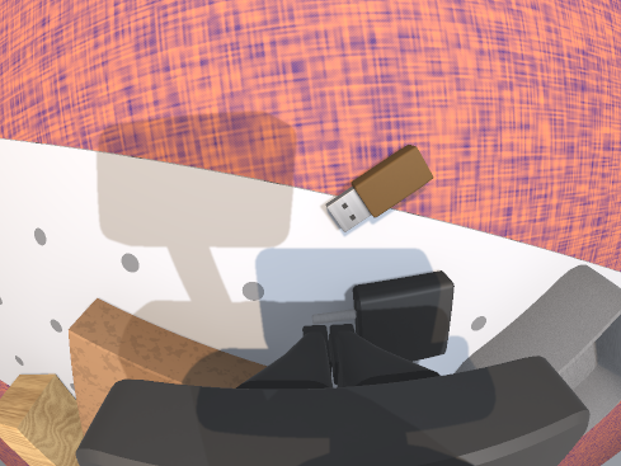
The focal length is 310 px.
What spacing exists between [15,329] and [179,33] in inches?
8.25

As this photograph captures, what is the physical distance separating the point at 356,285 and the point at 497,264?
7.0cm

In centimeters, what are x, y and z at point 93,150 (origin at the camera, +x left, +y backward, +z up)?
(9.1, -10.7, 3.4)

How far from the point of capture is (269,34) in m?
0.097

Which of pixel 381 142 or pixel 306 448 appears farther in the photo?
pixel 381 142

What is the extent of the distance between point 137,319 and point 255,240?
0.241ft

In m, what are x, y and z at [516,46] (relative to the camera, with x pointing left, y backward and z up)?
(-0.088, -0.098, 0.080)

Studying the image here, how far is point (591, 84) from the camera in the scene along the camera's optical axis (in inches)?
4.00

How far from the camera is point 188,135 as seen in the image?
10.8cm

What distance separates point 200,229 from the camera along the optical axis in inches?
4.71

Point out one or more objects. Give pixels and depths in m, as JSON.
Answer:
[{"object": "cube", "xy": [40, 423], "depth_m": 0.119}, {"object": "plug", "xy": [401, 314], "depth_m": 0.121}, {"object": "tray", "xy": [570, 334], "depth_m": 0.110}]

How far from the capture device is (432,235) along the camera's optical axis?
0.408 ft

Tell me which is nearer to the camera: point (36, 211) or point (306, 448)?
point (306, 448)

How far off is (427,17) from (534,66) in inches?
2.17

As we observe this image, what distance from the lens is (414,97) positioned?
0.107 metres

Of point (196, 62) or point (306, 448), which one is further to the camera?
point (196, 62)

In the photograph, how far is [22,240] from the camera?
0.117 meters

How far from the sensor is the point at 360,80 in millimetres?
104
